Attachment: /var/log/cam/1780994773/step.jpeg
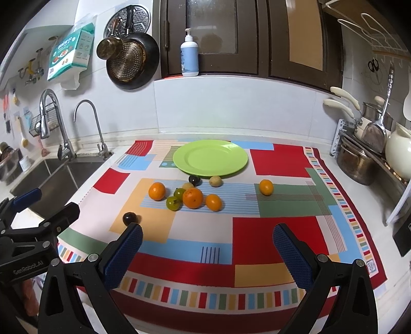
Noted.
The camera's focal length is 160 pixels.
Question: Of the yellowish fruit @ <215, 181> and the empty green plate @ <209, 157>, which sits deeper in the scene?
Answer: the empty green plate

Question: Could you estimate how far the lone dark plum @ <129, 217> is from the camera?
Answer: roughly 26.5 centimeters

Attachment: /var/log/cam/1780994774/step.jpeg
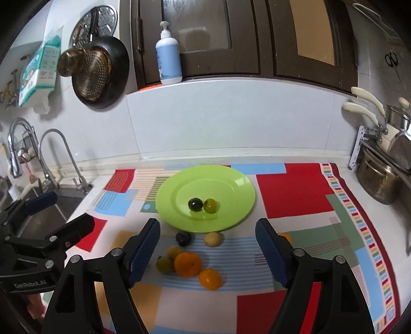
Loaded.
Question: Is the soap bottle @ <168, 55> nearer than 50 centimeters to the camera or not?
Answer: yes

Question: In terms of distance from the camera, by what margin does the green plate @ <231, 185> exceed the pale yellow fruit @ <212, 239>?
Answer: roughly 13.2 centimeters

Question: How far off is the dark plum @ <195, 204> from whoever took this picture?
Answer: roughly 30.7 centimeters

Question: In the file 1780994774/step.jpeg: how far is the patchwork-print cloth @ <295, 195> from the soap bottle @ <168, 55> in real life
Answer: roughly 46.0 centimeters

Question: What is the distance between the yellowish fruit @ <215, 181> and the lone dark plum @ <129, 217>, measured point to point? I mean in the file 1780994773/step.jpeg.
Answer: roughly 20.2 centimeters

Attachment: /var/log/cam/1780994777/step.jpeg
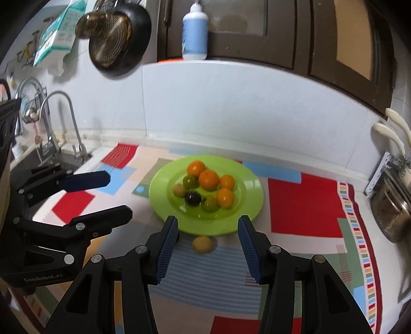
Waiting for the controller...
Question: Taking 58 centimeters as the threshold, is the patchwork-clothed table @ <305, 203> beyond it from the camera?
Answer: no

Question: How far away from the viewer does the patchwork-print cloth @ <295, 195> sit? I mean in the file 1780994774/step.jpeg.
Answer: roughly 33.2 centimeters

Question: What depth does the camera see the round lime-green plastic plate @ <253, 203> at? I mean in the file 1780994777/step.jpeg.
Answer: roughly 27.4 centimeters

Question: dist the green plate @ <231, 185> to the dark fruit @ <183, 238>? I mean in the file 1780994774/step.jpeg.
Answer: roughly 17.9 centimeters

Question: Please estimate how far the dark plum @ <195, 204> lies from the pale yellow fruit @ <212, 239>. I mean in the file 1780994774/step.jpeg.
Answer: roughly 8.6 centimeters

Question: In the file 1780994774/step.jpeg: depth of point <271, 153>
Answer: roughly 41.6 centimeters

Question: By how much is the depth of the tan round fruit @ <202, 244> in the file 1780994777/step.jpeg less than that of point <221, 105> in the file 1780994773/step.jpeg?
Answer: 29.6 centimeters

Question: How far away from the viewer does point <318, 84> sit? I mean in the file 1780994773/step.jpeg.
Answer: roughly 43.9 centimeters

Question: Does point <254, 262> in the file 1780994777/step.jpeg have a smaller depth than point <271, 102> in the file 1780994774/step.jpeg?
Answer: yes

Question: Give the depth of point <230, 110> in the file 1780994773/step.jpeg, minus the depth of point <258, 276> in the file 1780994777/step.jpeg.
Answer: 44.2 centimeters

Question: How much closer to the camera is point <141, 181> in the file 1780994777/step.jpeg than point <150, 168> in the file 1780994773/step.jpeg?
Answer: 11.6 centimeters

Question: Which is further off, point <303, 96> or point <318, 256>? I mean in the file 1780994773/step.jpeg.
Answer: point <303, 96>

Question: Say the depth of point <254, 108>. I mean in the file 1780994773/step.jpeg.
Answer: roughly 49.1 centimeters

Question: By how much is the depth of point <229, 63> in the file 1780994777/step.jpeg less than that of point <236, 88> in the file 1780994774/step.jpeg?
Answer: 6.6 centimeters

